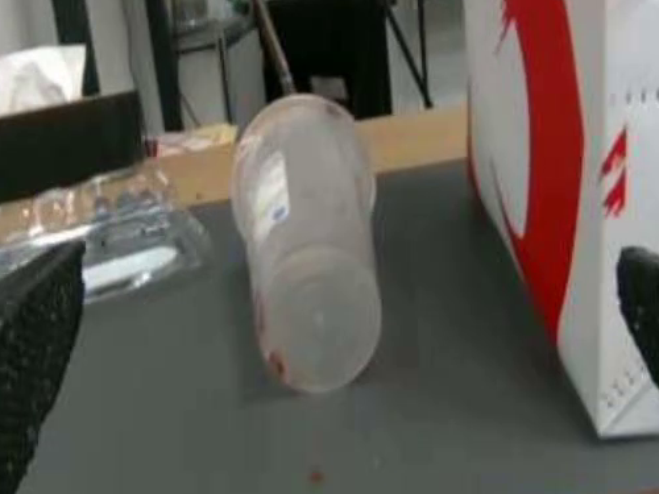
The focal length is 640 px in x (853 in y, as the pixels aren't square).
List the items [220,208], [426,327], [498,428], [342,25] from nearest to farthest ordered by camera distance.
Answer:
[498,428]
[426,327]
[220,208]
[342,25]

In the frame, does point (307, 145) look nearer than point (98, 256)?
Yes

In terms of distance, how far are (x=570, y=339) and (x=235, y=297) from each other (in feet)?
0.75

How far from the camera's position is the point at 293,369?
298mm

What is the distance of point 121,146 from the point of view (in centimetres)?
75.6

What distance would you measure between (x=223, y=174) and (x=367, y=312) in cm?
44.0

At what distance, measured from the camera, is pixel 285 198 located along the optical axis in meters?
0.32

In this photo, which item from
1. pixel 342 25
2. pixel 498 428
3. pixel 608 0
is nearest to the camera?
pixel 608 0

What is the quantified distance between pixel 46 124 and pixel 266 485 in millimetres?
603

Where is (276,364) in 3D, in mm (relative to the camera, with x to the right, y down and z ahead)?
(-25, 41, 297)

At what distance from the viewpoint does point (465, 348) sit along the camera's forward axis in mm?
311

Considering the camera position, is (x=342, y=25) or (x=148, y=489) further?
(x=342, y=25)

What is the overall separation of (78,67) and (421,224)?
51.8 centimetres

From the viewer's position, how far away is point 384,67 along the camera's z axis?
2.40 m

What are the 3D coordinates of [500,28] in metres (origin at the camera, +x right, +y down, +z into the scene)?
(0.077, -0.075, 0.290)

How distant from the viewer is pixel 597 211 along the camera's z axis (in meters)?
0.22

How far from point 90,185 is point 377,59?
1.84m

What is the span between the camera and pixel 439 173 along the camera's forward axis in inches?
22.48

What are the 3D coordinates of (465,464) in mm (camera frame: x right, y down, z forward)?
(50, 60, 239)

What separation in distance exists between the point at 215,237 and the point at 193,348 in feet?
0.55

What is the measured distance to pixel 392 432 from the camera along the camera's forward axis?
264 millimetres

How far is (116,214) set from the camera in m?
0.54

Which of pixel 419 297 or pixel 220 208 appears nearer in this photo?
pixel 419 297
